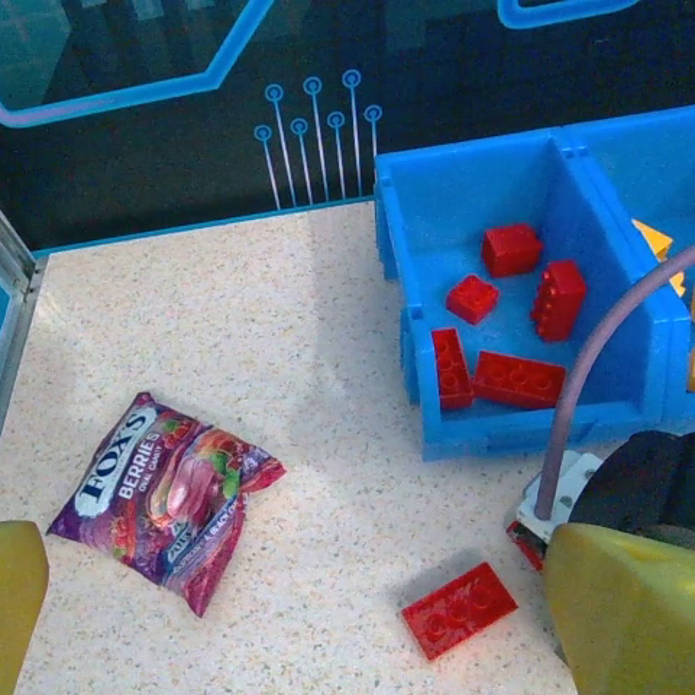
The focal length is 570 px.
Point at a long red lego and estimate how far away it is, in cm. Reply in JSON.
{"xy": [530, 384], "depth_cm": 42.5}
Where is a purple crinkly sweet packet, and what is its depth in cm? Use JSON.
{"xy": [162, 491], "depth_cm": 41.2}
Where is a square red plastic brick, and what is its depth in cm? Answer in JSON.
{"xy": [468, 604], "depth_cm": 34.7}
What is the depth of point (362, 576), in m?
0.386
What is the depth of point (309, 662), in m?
0.361
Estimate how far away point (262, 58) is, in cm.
50.6
